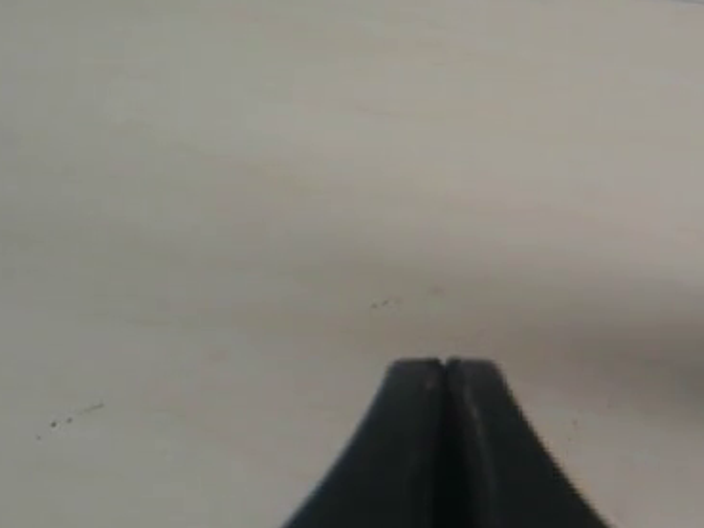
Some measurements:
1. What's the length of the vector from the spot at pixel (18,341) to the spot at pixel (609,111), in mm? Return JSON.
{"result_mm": 325}
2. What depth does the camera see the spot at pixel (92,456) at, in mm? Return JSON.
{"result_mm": 319}
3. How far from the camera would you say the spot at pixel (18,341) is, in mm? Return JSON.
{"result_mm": 351}
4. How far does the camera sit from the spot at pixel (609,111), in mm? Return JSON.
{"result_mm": 511}
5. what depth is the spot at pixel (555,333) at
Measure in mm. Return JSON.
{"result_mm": 376}
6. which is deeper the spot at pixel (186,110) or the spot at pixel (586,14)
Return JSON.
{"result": "spot at pixel (586,14)"}
